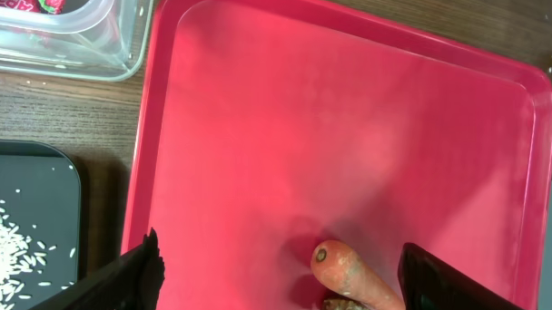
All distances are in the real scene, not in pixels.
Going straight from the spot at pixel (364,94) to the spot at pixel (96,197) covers 23 centimetres.
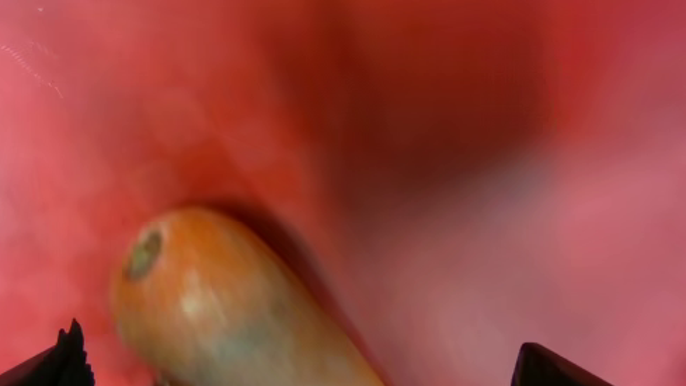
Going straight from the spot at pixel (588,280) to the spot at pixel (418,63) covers 11 centimetres.
